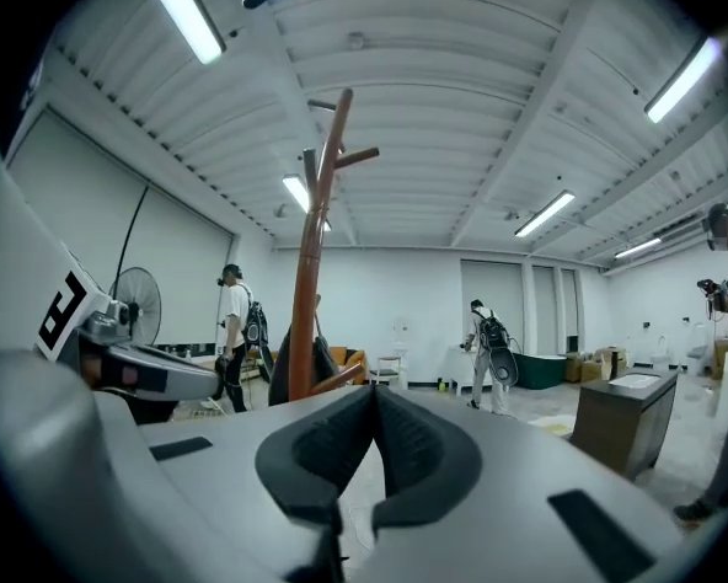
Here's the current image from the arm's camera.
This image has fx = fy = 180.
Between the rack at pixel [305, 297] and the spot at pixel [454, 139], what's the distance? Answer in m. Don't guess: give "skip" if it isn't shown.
roughly 2.66 metres

